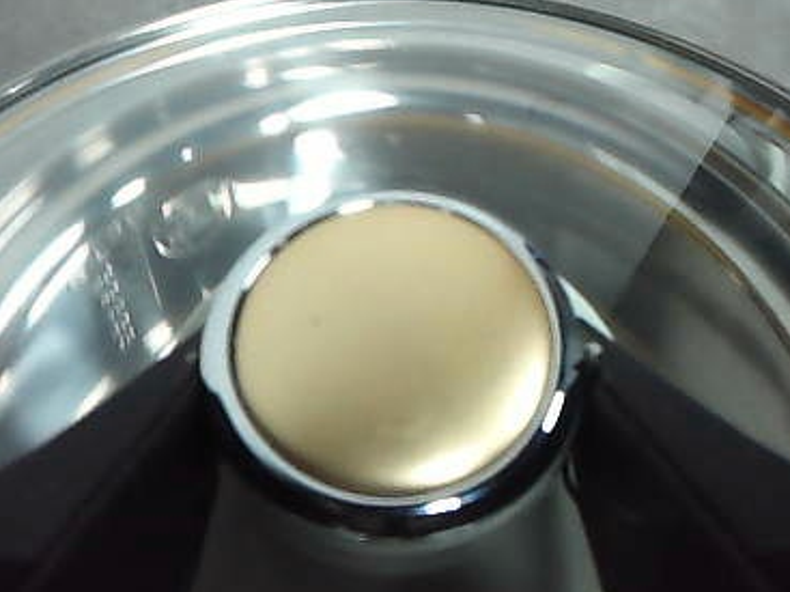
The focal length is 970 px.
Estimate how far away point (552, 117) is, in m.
0.217
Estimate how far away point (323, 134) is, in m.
0.218
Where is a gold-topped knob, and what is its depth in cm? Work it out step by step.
Position in the image: (392, 358)
Edge pixels: (233, 373), (557, 327)
Size in the image = √((557 − 233)² + (373 − 327)²) = 327 px
Physical size ≈ 3.5 cm
Depth = focal length × physical size ÷ size in the image = 970 × 3.5 ÷ 327 = 10.4 cm
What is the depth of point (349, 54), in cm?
22.2
